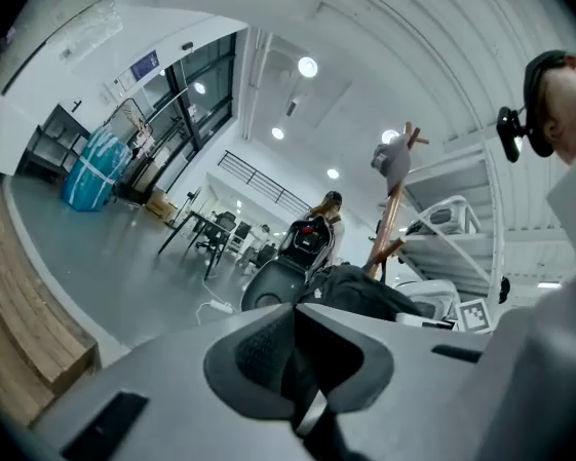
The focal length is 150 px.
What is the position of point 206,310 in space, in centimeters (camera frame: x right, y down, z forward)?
(-74.5, 73.7, 124.4)

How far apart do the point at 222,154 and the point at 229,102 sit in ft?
6.515

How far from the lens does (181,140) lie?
11.279 ft

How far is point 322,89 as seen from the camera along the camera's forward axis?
123.86 inches

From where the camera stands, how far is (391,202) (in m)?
0.368

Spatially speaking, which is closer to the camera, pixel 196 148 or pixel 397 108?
pixel 397 108

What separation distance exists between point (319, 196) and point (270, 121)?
3.718 meters

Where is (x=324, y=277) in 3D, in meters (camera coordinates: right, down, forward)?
(0.056, 0.072, 0.227)

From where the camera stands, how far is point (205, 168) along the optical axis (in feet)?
16.512

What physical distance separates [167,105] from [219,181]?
10.759 feet

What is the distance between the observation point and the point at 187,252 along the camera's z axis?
8.601ft

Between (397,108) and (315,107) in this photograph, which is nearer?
(397,108)

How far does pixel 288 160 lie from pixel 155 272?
6235 mm

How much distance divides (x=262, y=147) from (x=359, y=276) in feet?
22.409

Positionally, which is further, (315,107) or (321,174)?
(321,174)

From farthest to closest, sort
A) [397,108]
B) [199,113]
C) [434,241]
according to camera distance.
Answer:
[199,113] > [397,108] > [434,241]

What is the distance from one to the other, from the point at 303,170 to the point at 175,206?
5.137 metres

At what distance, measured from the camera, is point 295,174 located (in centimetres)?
637.4

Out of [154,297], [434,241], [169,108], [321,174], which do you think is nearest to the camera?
[434,241]

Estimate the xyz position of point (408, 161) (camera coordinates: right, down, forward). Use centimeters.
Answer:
(32.6, -18.7, 33.5)

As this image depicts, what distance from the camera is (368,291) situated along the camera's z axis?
0.246 m

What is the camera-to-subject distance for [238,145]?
564.9 cm

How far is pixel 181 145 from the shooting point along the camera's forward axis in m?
3.558
